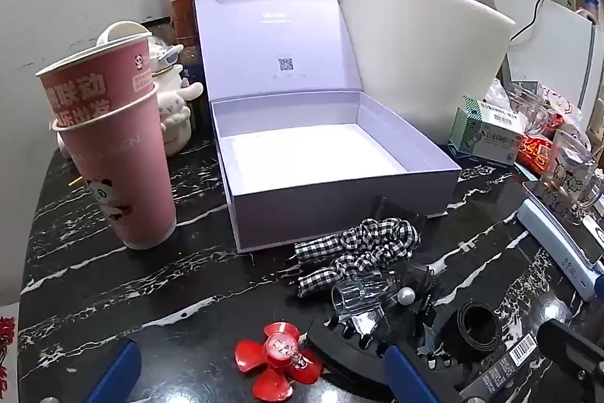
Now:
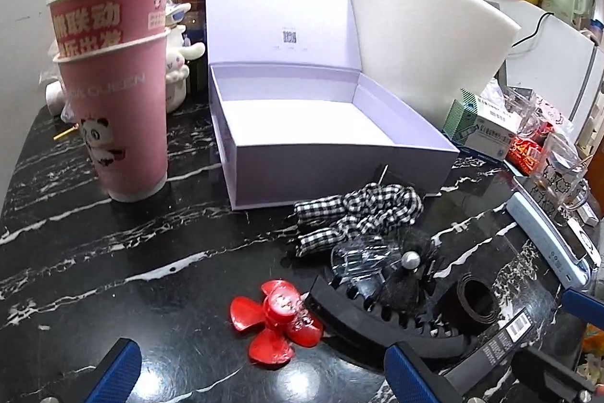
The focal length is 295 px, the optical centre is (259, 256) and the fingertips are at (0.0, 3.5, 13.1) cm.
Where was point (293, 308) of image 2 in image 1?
[288, 353]
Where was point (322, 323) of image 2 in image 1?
[321, 361]
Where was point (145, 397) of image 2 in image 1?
out of view
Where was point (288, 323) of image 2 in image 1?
[287, 365]
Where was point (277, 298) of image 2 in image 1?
[275, 342]
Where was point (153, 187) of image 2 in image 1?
[164, 233]
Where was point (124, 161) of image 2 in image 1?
[132, 214]
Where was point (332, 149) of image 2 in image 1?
[330, 187]
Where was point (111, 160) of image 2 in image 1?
[120, 215]
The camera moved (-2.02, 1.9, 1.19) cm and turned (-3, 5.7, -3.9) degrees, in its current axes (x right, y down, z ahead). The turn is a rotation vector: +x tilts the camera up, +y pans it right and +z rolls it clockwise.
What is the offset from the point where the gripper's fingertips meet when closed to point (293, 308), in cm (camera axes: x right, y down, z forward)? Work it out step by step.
In image 1: (288, 353)
Lens distortion: small
Corrected for the turn = (288, 353) rotated by (3, -5.7, 3.9) degrees = (252, 337)
Parallax in x = 252 - 293 = -41 px
Pixels from centre = 252 - 259 = -7 px
Depth = (focal length * move right - pixels from centre * move ahead) / parallax = (295 * (-2.02) - (-7) * 1.19) / (-41) = (-595.9 - (-8.33)) / (-41) = -587.57 / (-41) = 14.3 cm
Right of the camera = (x - centre x) * depth / focal length = (293 - 259) * 14.3 / 295 = 1.6 cm
Down from the camera = (y - centre y) * depth / focal length = (308 - 256) * 14.3 / 295 = 2.5 cm
Offset = (right, down, depth) - fingertips = (1.6, 2.5, 14.3) - (0.0, 3.5, 13.1) = (1.6, -1.0, 1.2) cm
Between the fingers? maybe
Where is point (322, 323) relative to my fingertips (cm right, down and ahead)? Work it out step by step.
In image 1: (321, 361)
Lens distortion: small
Corrected for the turn = (321, 361) rotated by (3, -5.7, 3.9) degrees = (284, 345)
Parallax in x = 284 - 322 = -38 px
Pixels from centre = 284 - 259 = 25 px
Depth = (focal length * move right - pixels from centre * move ahead) / parallax = (295 * (-2.02) - 25 * 1.19) / (-38) = (-595.9 - 29.75) / (-38) = -625.65 / (-38) = 16.5 cm
Right of the camera ≈ 3.7 cm
Down from the camera ≈ 3.9 cm
Offset = (right, down, depth) - fingertips = (3.7, 3.9, 16.5) - (0.0, 3.5, 13.1) = (3.7, 0.4, 3.4) cm
Between the fingers? no
